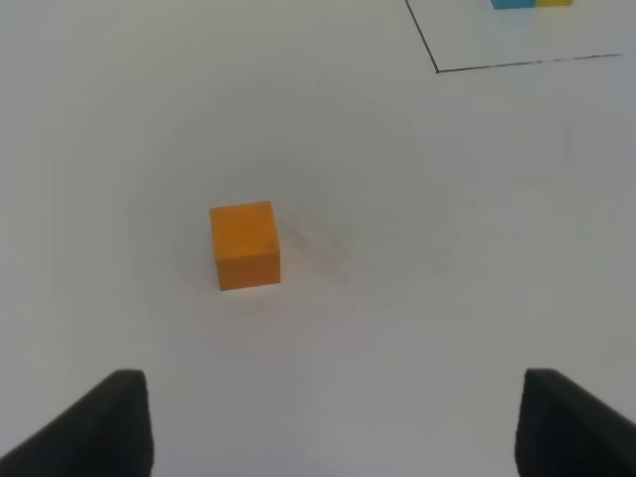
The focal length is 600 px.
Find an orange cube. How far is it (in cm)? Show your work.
Location: (243, 229)
Opposite edges: (240, 205), (251, 286)
Size in pixels = sqrt((251 - 240)^2 + (286 - 205)^2) = 82 px
Actual size ≈ 5.3 cm
Distance from the camera = focal length * actual size / size in pixels = 600 * 5.3 / 82 = 38.8 cm
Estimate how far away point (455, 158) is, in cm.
46.2
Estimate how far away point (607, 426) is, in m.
0.096
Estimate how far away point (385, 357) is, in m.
0.369
